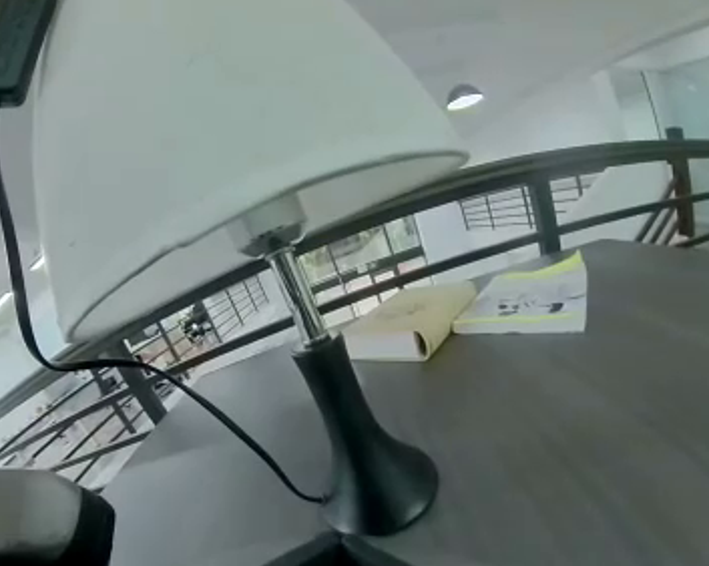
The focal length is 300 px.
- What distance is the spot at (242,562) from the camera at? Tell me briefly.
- From the lens, the spot at (242,562) is about 16.4 centimeters away.
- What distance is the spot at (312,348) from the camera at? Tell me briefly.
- From the lens, the spot at (312,348) is about 17.3 centimeters away.
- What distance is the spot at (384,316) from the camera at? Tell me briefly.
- From the lens, the spot at (384,316) is about 51.6 centimeters away.
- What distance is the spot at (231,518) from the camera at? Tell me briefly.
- From the lens, the spot at (231,518) is about 21.6 centimeters away.
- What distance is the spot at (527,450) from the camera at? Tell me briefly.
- From the lens, the spot at (527,450) is about 19.7 centimeters away.
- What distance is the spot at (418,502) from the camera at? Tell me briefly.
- From the lens, the spot at (418,502) is about 17.3 centimeters away.
